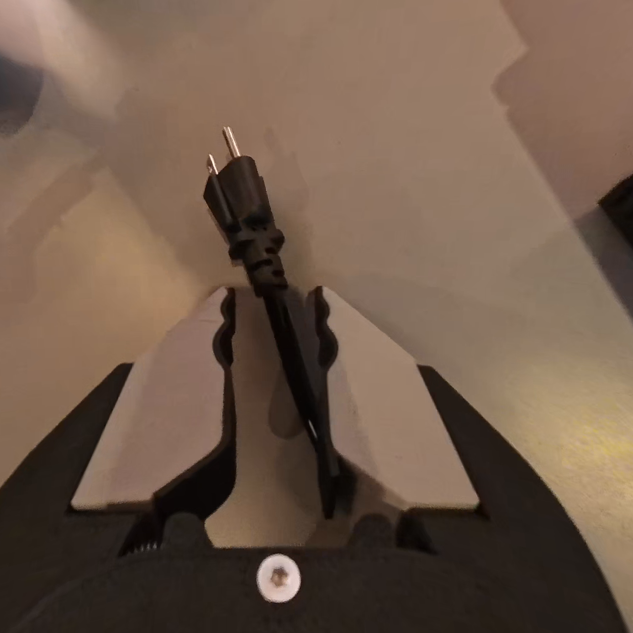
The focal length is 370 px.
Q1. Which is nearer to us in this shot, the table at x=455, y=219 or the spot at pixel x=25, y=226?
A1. the table at x=455, y=219

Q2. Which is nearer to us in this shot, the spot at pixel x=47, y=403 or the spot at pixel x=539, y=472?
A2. the spot at pixel x=539, y=472

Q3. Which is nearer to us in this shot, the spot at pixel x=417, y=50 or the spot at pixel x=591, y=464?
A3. the spot at pixel x=591, y=464

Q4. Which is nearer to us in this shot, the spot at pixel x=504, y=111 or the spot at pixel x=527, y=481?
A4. the spot at pixel x=527, y=481

